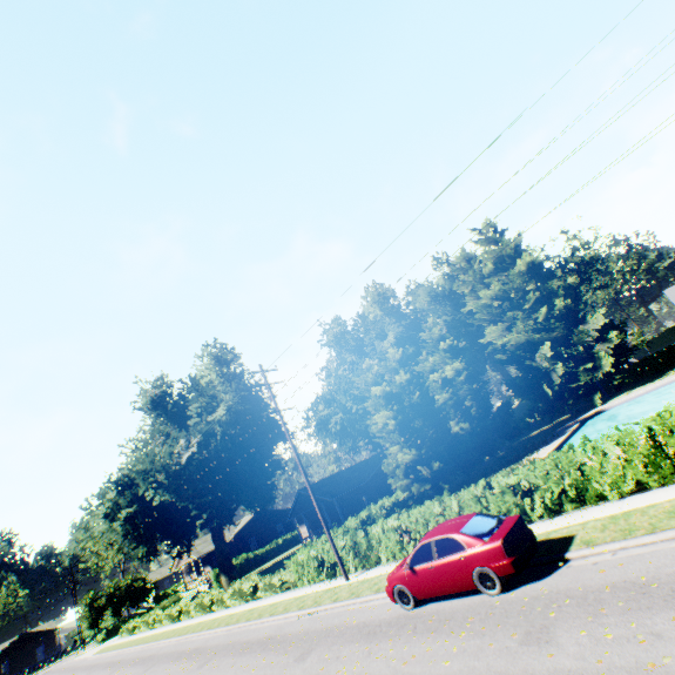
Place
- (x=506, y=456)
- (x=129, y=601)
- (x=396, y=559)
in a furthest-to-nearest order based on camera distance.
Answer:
(x=129, y=601), (x=506, y=456), (x=396, y=559)

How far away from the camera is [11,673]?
67965 millimetres

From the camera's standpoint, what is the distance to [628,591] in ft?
23.0

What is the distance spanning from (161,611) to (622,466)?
46507mm

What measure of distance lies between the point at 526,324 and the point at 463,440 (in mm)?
17922

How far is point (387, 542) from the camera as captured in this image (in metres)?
17.2

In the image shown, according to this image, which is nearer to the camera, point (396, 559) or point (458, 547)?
point (458, 547)

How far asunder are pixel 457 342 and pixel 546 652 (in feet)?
229

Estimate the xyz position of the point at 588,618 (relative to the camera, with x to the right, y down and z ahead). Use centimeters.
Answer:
(453, 508, 679)

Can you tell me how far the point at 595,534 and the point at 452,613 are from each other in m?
4.20

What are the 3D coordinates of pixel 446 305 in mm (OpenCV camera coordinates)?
(21815, -6179, 75236)

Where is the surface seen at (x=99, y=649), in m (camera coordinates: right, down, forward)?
(-28.91, 37.95, 45.45)

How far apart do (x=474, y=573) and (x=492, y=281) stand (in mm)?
40280

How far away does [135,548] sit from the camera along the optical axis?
133ft

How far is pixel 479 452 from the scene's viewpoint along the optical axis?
34770 mm

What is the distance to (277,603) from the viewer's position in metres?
20.5

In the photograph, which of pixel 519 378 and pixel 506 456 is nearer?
pixel 506 456

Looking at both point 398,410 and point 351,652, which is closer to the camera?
point 351,652

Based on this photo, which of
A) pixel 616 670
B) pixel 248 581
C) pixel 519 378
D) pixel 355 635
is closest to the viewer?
pixel 616 670

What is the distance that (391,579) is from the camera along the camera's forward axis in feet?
38.1

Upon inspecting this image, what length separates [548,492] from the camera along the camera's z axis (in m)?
12.6

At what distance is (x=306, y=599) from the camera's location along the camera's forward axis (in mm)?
18254

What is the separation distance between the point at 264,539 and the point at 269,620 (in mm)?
40918
